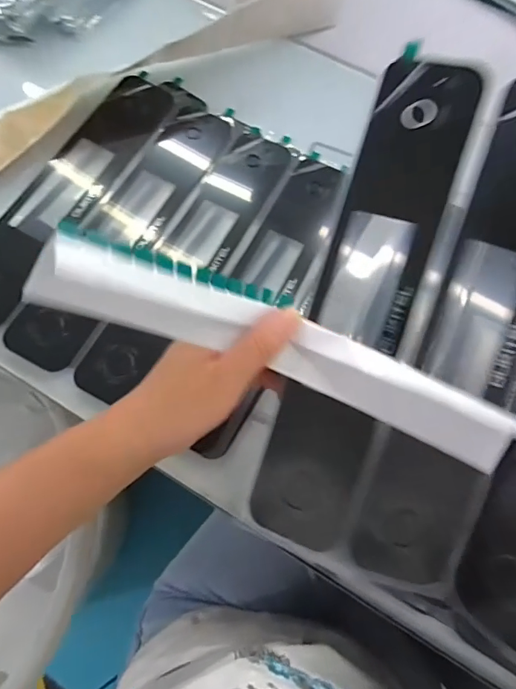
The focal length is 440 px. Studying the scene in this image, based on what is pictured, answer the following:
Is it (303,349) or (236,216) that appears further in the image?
(236,216)

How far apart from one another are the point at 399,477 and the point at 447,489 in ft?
0.10

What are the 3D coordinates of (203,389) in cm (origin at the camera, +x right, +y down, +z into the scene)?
(-3.2, 2.6, 25.8)

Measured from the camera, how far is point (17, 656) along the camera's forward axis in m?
0.65

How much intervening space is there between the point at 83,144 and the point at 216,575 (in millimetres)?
478

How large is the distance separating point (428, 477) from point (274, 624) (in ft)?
0.80

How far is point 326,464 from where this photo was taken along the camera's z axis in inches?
11.44

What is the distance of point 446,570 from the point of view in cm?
28.6

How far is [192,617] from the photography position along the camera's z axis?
0.47 m

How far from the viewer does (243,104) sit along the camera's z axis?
0.48 m

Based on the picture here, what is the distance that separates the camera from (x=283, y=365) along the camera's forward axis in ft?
0.91

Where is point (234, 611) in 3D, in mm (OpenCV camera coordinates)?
(-24, 273, 460)

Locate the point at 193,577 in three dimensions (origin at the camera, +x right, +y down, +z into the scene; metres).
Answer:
(-0.073, 0.261, 0.501)

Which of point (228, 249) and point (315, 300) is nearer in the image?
point (315, 300)

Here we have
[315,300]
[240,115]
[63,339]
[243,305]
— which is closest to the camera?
[243,305]

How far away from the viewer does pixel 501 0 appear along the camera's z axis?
546 mm

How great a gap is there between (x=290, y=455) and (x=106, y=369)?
175 mm

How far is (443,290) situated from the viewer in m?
0.27

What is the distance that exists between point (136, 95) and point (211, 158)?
0.11m

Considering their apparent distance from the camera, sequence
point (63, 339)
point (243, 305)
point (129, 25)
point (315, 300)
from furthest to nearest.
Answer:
point (129, 25), point (63, 339), point (315, 300), point (243, 305)

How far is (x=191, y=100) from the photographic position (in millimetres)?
474

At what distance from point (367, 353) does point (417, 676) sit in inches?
16.48

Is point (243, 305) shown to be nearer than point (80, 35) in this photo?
Yes
